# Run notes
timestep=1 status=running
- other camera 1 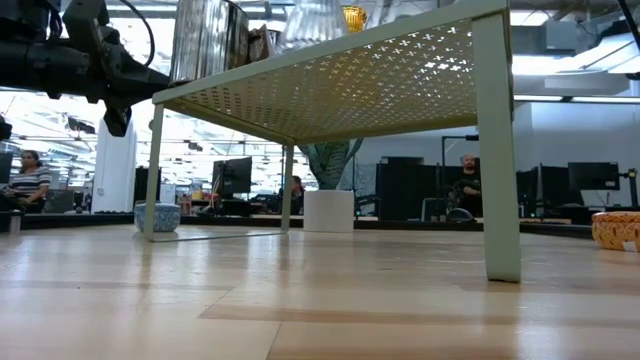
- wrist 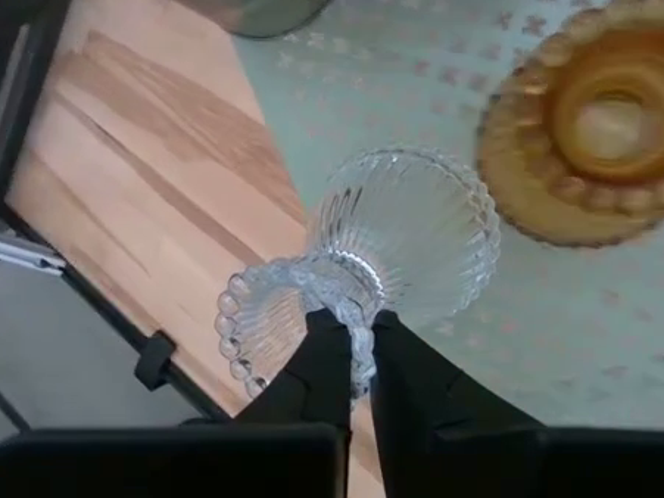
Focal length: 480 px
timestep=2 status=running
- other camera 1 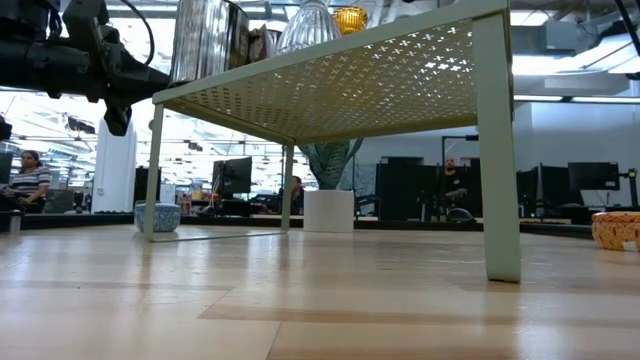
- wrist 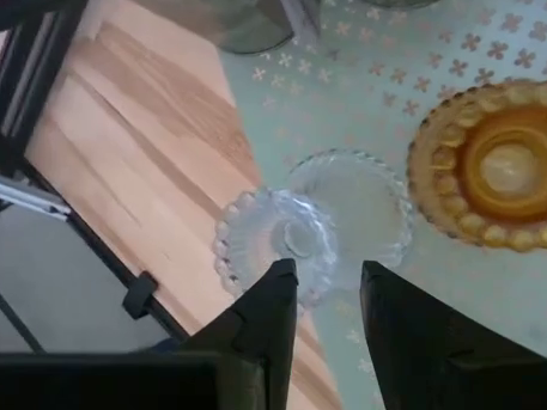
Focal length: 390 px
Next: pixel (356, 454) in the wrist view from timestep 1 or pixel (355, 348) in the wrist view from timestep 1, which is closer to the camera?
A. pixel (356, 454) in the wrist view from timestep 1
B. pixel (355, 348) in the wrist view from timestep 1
B. pixel (355, 348) in the wrist view from timestep 1
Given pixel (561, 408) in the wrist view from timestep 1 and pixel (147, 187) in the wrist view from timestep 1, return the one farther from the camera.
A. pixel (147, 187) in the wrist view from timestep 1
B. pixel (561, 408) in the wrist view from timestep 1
A. pixel (147, 187) in the wrist view from timestep 1
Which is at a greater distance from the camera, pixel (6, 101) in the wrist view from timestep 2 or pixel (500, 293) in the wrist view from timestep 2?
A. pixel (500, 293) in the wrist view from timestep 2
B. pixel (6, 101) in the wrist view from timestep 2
B. pixel (6, 101) in the wrist view from timestep 2
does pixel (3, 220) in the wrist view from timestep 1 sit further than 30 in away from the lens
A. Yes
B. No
B. No
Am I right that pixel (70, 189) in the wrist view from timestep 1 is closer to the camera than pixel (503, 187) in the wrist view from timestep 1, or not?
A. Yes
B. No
B. No
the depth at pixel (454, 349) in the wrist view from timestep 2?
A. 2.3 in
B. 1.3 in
A. 2.3 in
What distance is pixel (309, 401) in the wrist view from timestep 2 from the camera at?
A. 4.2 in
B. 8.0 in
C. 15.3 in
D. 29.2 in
C. 15.3 in
